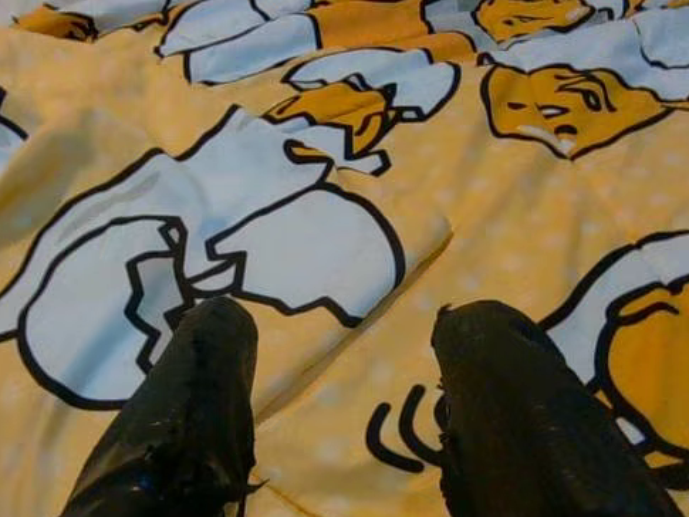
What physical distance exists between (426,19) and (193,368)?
1.812 ft

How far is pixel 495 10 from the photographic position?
0.570 m

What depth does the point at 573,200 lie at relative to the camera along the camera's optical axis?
1.104ft

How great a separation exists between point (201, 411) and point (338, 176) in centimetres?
29.1

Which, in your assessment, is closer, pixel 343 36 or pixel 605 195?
pixel 605 195

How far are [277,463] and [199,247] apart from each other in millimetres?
134

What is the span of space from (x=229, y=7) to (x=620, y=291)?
481mm

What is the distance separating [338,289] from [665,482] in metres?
0.156

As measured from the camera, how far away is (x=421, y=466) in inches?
9.10

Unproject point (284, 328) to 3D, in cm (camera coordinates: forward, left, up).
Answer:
(27.5, 2.9, -3.4)

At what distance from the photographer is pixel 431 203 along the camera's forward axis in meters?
0.338

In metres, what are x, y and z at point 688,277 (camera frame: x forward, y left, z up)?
(0.289, -0.165, -0.010)

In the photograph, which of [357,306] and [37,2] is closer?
[357,306]

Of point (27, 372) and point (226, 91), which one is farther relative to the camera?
point (226, 91)

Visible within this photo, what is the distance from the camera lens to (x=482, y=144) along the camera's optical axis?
1.261ft

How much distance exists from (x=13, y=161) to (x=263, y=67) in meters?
0.236

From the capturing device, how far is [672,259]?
0.979ft

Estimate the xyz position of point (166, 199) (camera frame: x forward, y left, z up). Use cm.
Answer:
(34.2, 10.8, 3.5)

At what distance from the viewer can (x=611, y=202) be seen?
13.16 inches

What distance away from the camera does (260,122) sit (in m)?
0.392

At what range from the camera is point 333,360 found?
266 mm

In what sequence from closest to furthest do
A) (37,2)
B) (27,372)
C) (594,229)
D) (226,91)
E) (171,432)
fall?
(171,432) < (27,372) < (594,229) < (226,91) < (37,2)

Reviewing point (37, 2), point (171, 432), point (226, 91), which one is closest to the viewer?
point (171, 432)
